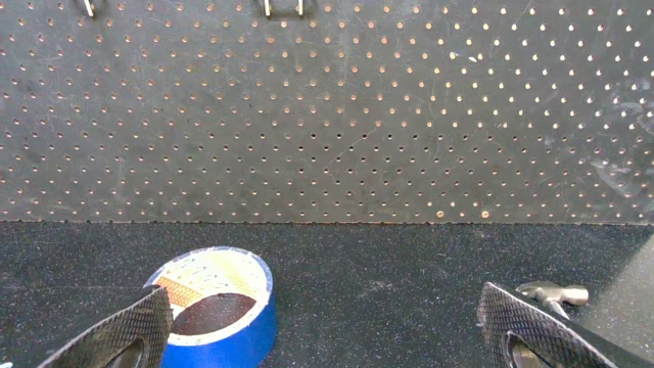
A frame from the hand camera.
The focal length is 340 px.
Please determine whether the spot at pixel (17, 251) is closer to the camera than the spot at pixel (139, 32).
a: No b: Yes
a
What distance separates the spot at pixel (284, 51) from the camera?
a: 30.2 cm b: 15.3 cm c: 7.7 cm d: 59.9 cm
a
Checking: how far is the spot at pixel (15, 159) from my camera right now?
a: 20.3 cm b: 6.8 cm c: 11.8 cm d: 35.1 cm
d
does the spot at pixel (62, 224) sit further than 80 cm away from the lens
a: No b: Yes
a
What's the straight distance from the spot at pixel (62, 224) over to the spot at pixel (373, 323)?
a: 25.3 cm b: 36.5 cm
b
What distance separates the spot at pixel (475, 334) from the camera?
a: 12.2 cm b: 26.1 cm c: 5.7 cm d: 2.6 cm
b
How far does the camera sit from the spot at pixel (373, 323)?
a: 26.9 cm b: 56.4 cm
a
